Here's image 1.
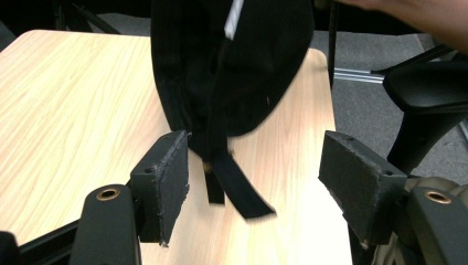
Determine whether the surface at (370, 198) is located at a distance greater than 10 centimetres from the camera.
no
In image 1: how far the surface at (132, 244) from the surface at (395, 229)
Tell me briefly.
Looks like 7.3 centimetres.
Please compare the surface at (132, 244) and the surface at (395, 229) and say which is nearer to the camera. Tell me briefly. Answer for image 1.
Going with the surface at (132, 244).
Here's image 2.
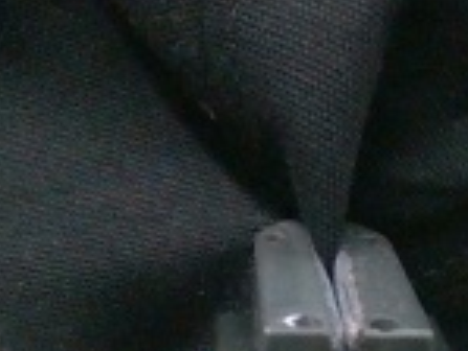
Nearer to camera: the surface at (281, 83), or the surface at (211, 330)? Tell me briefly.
The nearer one is the surface at (281, 83).
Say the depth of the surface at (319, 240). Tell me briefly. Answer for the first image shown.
Close to 25.3 centimetres.
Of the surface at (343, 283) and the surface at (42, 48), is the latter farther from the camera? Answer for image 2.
yes
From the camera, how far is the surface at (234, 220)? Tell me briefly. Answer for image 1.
26.5 centimetres, roughly.
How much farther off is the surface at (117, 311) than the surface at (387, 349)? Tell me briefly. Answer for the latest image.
Around 4.2 centimetres, I think.
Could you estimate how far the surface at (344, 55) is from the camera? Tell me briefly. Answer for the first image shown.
Approximately 149.0 centimetres.
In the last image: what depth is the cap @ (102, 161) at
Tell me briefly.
The camera is 11.9 centimetres from the cap @ (102, 161).
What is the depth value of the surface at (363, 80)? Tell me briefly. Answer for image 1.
136.0 centimetres.
